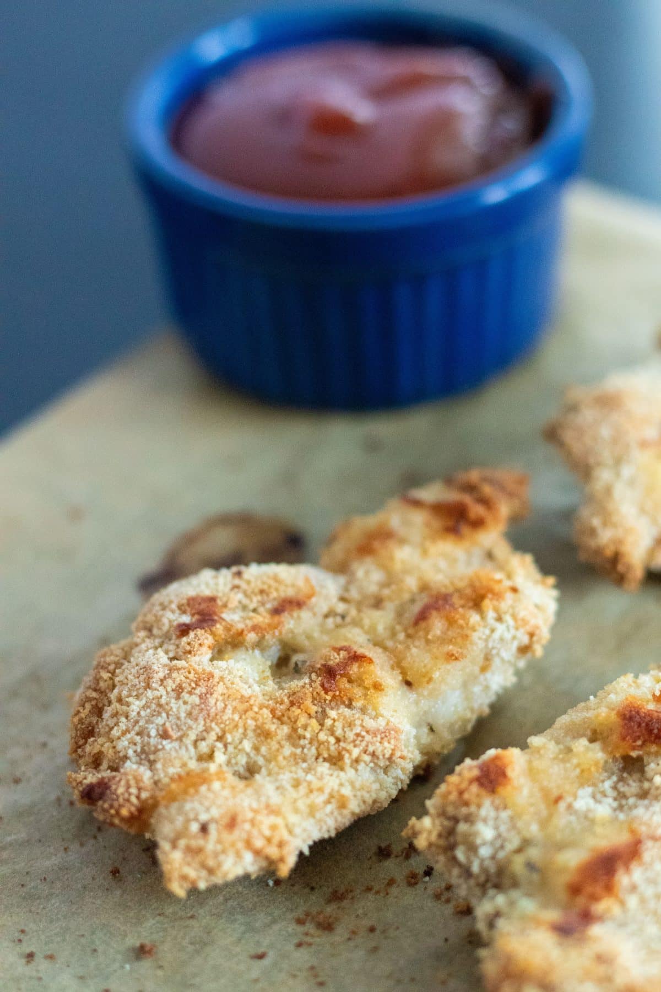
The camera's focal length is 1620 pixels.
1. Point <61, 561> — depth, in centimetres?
25cm.
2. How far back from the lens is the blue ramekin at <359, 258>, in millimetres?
253mm.
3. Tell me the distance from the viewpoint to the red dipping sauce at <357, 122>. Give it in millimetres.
260mm.
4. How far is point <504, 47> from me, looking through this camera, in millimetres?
281mm.
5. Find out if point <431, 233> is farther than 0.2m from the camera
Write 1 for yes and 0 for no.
1
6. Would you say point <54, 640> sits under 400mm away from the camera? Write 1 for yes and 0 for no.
1
